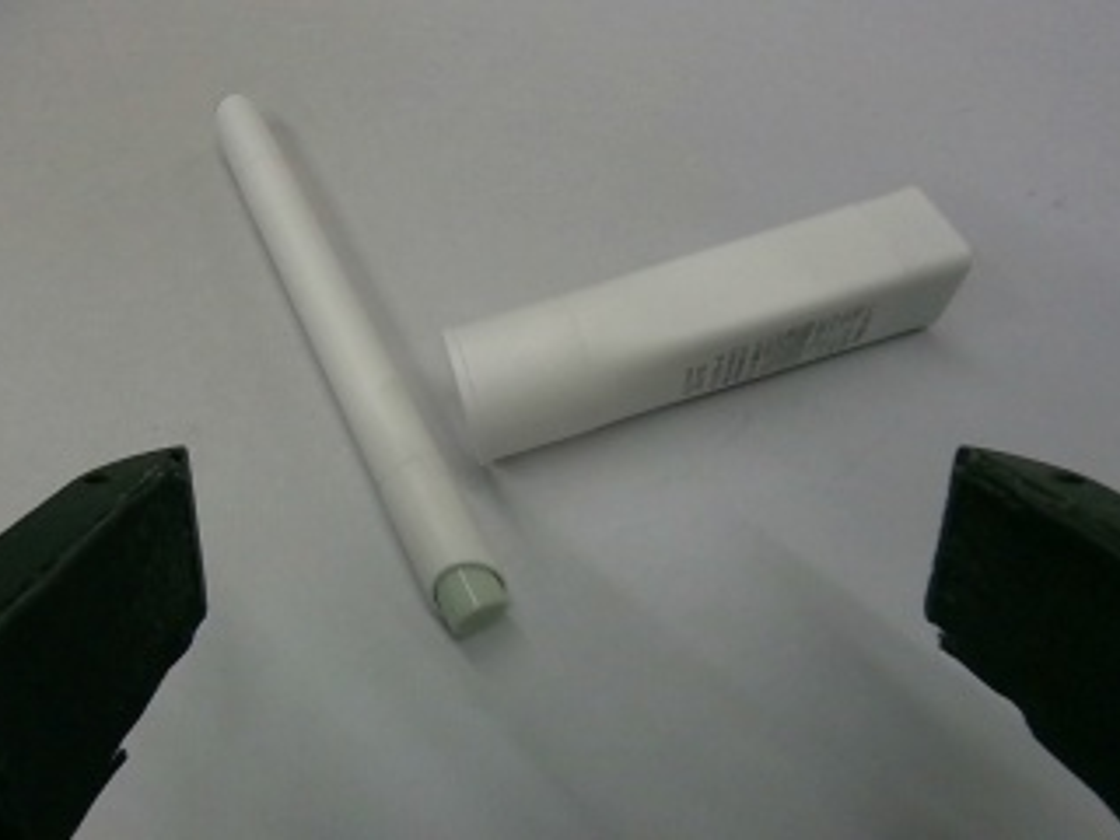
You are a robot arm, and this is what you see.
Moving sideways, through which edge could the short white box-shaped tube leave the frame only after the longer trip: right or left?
Left.
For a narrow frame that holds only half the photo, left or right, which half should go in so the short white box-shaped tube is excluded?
Left.
